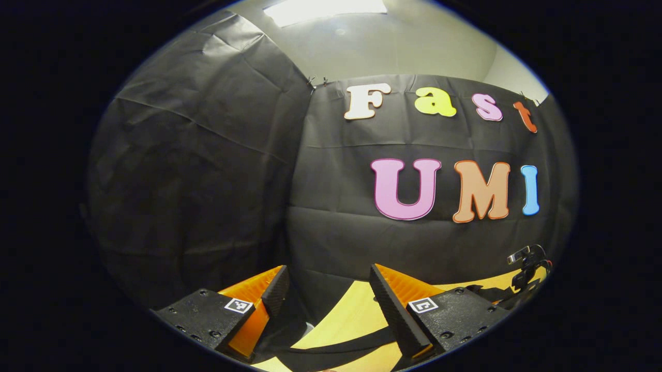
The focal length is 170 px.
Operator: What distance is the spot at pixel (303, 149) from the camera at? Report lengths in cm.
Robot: Approx. 86.6 cm.
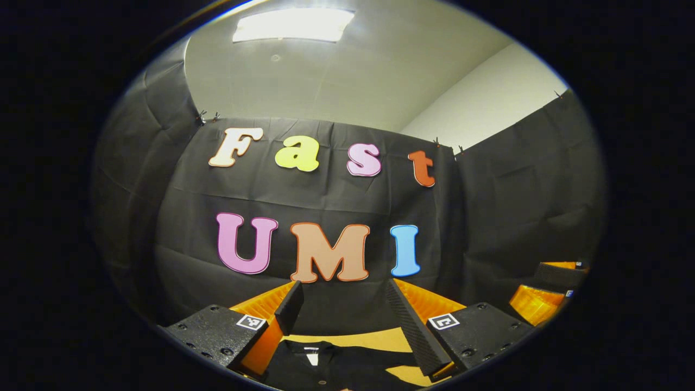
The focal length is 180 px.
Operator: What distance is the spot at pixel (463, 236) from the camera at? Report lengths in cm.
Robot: Approx. 69.5 cm.
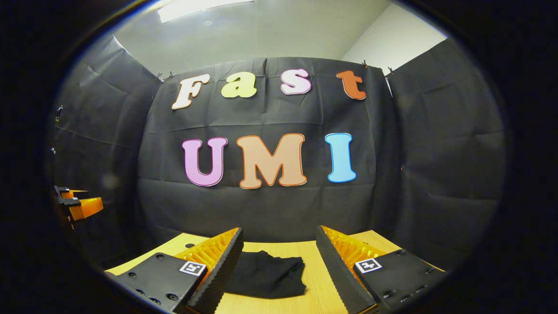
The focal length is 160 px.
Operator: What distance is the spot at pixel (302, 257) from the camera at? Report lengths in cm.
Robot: Approx. 55.2 cm.
